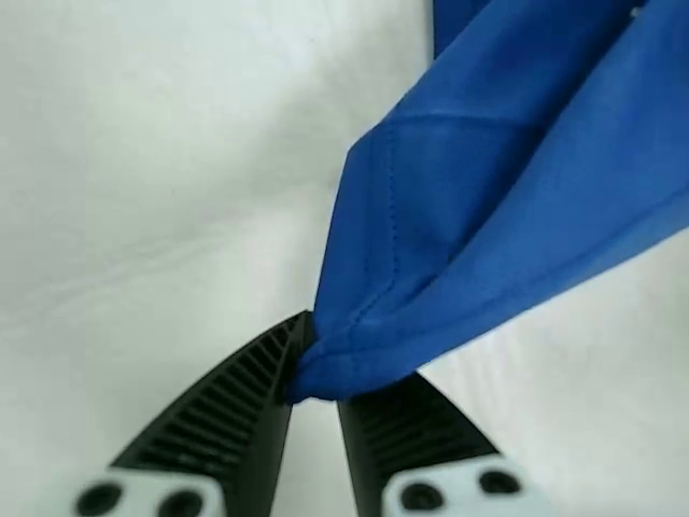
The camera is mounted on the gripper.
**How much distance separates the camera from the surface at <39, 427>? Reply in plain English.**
The surface at <39, 427> sits 0.229 m from the camera.

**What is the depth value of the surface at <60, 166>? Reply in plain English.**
The surface at <60, 166> sits 0.189 m from the camera.

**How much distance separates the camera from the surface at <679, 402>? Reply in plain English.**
From the lens, the surface at <679, 402> is about 0.183 m away.

